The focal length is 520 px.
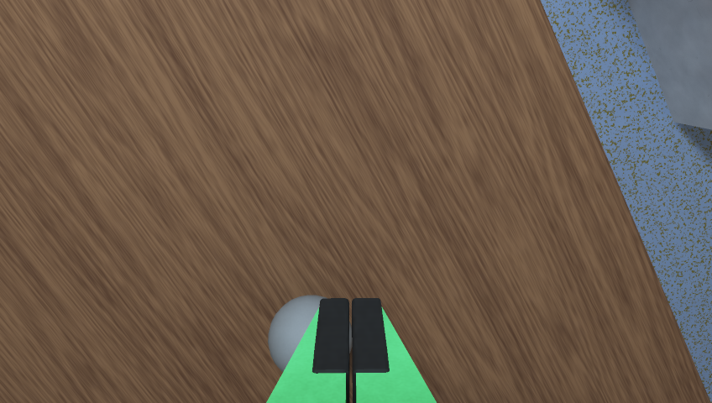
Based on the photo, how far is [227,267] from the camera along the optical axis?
0.843ft

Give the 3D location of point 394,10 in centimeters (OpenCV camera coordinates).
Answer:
(1.7, -8.3, 22.7)

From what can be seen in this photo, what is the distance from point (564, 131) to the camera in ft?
0.797

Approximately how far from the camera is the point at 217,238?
25.3 cm

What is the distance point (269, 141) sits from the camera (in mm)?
241

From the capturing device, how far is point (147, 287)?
25.9 centimetres

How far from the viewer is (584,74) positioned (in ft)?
2.784

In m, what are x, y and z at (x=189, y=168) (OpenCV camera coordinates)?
(-0.078, -0.015, 0.243)

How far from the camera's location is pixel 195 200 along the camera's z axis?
0.811 feet

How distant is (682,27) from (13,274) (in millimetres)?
830

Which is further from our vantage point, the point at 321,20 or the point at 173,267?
the point at 173,267

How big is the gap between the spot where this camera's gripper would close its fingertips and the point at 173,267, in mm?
146

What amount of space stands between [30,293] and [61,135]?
8.3 centimetres

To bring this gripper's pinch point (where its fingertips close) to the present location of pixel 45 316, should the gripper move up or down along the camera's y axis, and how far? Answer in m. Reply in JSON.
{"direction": "down", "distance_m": 0.023}

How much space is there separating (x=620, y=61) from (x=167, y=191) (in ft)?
2.695

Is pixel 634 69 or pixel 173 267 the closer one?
pixel 173 267

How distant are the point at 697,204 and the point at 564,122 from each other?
839mm

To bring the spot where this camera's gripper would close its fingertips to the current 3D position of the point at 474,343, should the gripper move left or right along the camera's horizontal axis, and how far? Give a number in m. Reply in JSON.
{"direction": "right", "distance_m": 0.063}

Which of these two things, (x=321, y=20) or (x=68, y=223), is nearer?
(x=321, y=20)

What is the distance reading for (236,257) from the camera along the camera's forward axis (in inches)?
10.06

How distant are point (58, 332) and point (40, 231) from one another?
54 millimetres

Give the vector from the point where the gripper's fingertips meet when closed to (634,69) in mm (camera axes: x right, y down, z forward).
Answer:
(455, -250, 708)

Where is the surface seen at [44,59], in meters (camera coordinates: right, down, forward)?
(-0.137, -0.062, 0.229)

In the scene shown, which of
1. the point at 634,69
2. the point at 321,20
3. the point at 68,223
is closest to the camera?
the point at 321,20

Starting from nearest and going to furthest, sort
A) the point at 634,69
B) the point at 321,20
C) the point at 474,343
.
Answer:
1. the point at 321,20
2. the point at 474,343
3. the point at 634,69

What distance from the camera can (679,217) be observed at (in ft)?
3.014

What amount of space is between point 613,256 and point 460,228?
0.259 feet
